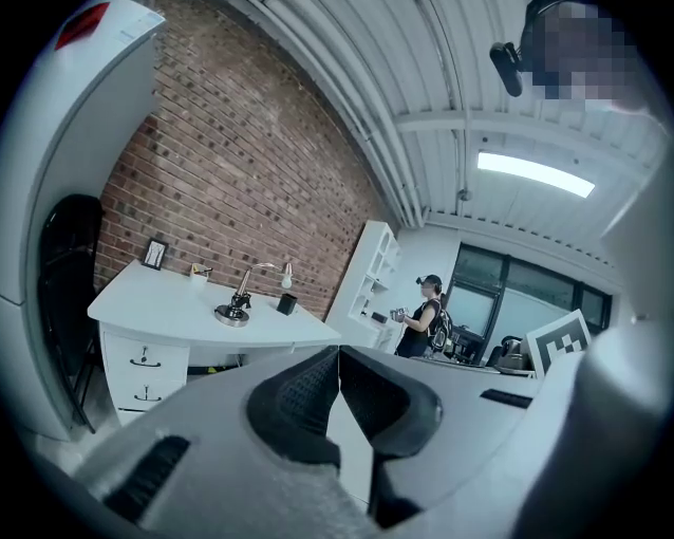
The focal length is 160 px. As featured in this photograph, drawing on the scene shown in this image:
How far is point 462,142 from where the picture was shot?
3.769 feet

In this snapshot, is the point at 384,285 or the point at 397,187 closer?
the point at 397,187

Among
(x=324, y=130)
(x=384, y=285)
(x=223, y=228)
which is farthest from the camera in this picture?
(x=384, y=285)

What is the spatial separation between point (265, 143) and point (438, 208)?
2843 millimetres

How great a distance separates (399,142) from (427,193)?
1.334m

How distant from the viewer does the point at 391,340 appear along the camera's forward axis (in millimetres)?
2246

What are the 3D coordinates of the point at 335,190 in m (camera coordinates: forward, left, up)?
(1.465, 0.015, 0.770)

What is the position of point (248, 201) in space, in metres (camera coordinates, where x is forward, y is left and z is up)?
(0.922, 0.578, 0.447)

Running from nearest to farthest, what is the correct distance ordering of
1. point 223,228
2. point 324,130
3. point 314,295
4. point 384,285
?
point 223,228 < point 324,130 < point 314,295 < point 384,285

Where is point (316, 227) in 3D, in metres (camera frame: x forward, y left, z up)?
(1.434, 0.190, 0.385)

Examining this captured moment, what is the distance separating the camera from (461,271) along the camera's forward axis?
2408 millimetres

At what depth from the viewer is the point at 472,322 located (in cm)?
213.4

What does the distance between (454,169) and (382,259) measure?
1.529 meters

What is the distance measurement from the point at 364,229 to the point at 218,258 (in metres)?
1.563

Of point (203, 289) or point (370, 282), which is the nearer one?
point (203, 289)

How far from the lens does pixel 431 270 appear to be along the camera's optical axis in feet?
7.957

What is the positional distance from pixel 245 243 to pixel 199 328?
0.690 m

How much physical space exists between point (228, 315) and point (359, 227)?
1717 millimetres

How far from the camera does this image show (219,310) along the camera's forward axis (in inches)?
22.34

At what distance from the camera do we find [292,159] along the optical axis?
1041 millimetres

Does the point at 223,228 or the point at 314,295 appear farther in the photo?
the point at 314,295

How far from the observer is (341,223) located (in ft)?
5.502

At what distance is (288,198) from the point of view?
3.729 feet
